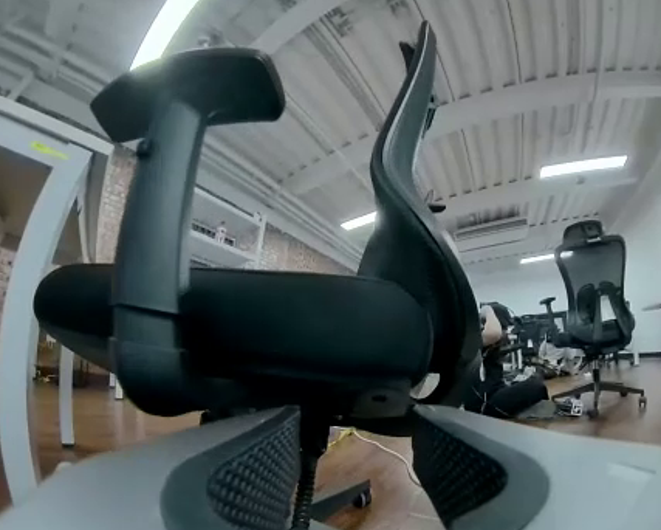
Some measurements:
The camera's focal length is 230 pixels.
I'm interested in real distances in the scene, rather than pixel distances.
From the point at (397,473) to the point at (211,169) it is 3.4 m.
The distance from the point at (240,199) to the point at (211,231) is 0.7 m.
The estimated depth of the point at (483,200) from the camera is 3.3 m.
